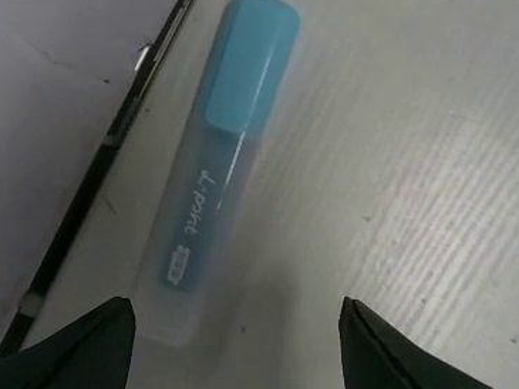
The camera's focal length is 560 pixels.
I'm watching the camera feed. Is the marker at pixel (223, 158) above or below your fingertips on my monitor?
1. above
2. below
1.
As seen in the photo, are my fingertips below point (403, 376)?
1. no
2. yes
1.
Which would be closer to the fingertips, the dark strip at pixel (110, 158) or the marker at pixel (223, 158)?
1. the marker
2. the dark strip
1.
